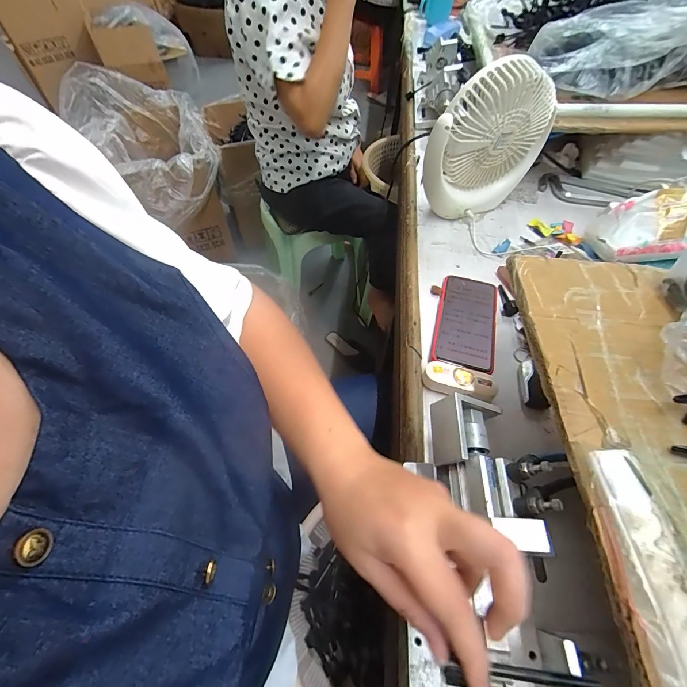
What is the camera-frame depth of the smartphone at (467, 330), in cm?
46.3
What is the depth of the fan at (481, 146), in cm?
52.7
